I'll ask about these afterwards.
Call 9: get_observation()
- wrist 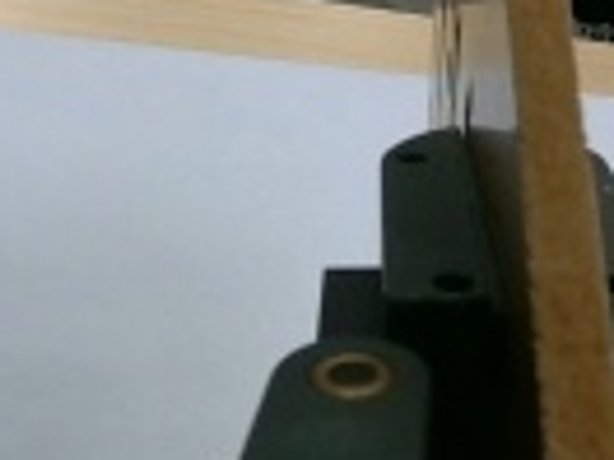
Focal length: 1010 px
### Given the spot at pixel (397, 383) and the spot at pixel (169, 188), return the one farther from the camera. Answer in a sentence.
Depth comparison of the spot at pixel (397, 383) and the spot at pixel (169, 188): the farther is the spot at pixel (169, 188).

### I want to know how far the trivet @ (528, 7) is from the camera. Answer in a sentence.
From the lens, the trivet @ (528, 7) is about 77 mm away.

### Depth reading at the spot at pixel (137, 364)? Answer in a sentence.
Looking through the camera, the spot at pixel (137, 364) is about 285 mm away.

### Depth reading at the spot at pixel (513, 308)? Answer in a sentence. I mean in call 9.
The spot at pixel (513, 308) lies at roughly 73 mm from the camera.

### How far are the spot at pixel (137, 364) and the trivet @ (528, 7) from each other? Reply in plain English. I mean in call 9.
Straight-line distance, the spot at pixel (137, 364) to the trivet @ (528, 7): 225 mm.

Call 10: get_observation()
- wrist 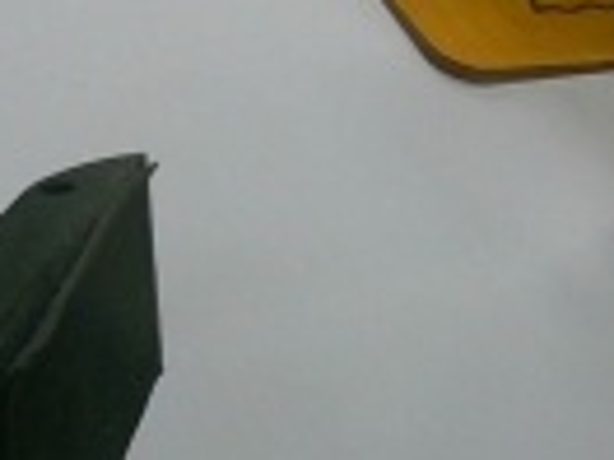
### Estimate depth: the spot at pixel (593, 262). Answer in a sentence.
Along the camera's viewing axis, the spot at pixel (593, 262) is 236 mm out.

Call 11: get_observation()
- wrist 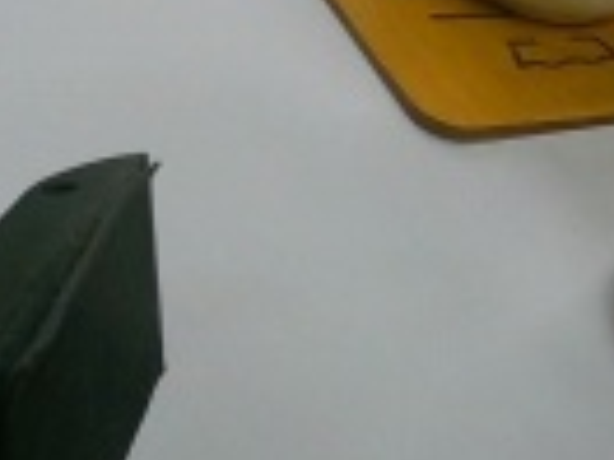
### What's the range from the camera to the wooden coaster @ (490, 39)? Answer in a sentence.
In camera coordinates, the wooden coaster @ (490, 39) has a depth of 312 mm.

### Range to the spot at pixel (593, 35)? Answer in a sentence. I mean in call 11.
The distance from the camera to the spot at pixel (593, 35) comes out to 331 mm.

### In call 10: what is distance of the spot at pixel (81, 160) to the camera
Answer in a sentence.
The spot at pixel (81, 160) appears at a camera distance of 220 mm.

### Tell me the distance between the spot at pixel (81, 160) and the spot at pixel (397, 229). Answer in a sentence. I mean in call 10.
The spot at pixel (397, 229) lies at a distance from the spot at pixel (81, 160) of about 71 mm.

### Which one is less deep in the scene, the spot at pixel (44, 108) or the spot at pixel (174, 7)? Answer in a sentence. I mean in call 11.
For the spot at pixel (44, 108) versus the spot at pixel (174, 7), closer to the camera is the spot at pixel (44, 108).

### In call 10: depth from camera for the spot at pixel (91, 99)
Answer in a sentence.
The depth of the spot at pixel (91, 99) is 233 mm.

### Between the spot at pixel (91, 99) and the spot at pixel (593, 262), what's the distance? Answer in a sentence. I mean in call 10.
The direct distance between the spot at pixel (91, 99) and the spot at pixel (593, 262) works out to 123 mm.

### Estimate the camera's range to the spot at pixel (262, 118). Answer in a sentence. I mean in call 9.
The spot at pixel (262, 118) has a depth from the camera of 386 mm.

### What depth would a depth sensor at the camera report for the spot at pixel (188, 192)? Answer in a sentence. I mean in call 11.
The distance from the camera to the spot at pixel (188, 192) comes out to 239 mm.

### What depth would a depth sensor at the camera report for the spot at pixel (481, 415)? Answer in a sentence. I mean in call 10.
The estimated depth of the spot at pixel (481, 415) from the camera is 199 mm.

